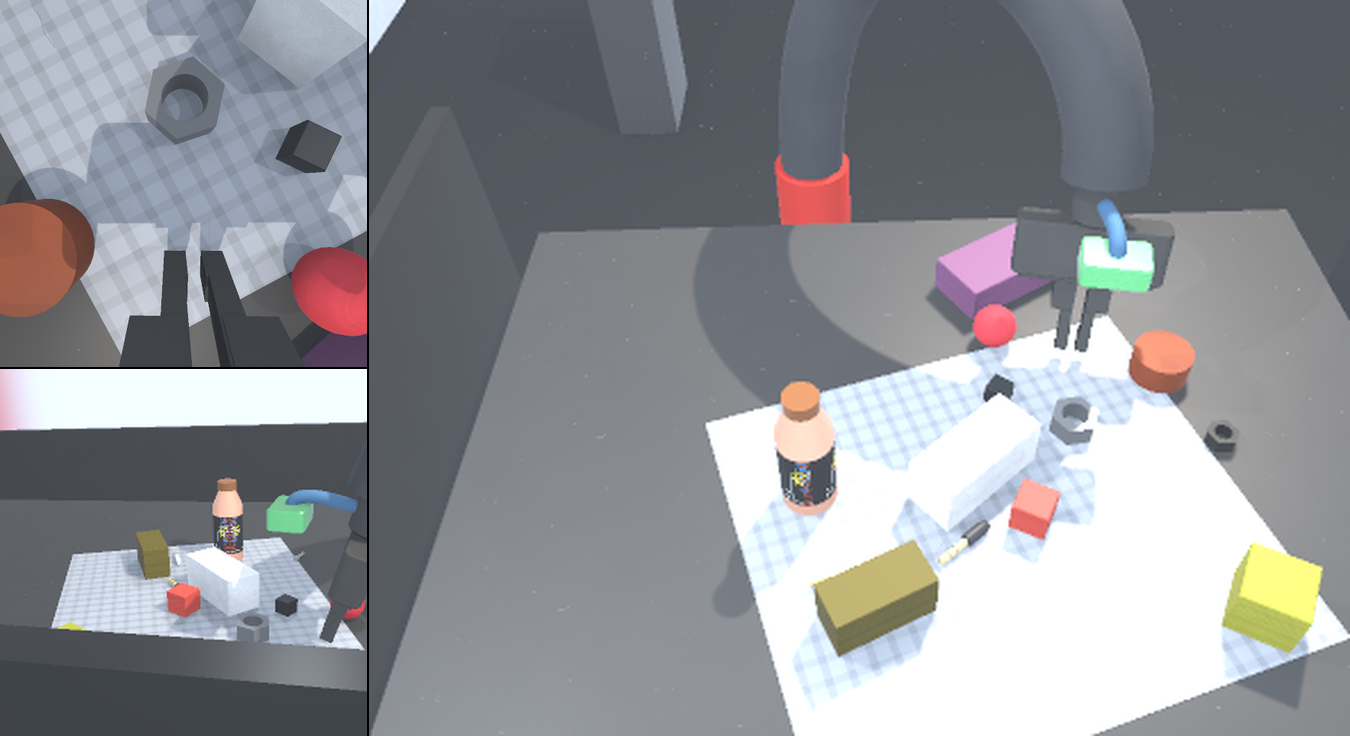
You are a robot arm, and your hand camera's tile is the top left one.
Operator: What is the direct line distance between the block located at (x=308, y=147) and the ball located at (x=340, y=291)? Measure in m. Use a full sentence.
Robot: The ball located at (x=340, y=291) lies at a distance from the block located at (x=308, y=147) of about 0.071 m.
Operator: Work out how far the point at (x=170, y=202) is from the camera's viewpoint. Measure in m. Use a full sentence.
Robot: Relative to the camera, the point at (x=170, y=202) sits at a depth of 0.149 m.
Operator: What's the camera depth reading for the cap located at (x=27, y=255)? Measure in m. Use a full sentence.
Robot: The distance from the camera to the cap located at (x=27, y=255) is 0.115 m.
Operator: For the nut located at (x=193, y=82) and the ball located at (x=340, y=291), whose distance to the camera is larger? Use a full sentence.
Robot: In terms of distance to the camera, between the nut located at (x=193, y=82) and the ball located at (x=340, y=291) the larger belongs to the nut.
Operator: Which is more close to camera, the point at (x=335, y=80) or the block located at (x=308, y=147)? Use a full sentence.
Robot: Of the point at (x=335, y=80) and the block located at (x=308, y=147), the shallower in depth is the block located at (x=308, y=147).
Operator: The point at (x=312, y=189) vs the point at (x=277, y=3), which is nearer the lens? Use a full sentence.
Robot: Of the point at (x=312, y=189) and the point at (x=277, y=3), the lower depth value goes to the point at (x=277, y=3).
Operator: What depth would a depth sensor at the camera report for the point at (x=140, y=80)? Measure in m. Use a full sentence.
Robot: Seen from the camera, the point at (x=140, y=80) lies at a depth of 0.147 m.
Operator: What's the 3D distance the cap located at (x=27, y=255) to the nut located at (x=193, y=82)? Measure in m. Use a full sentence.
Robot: The direct distance between the cap located at (x=27, y=255) and the nut located at (x=193, y=82) works out to 0.125 m.
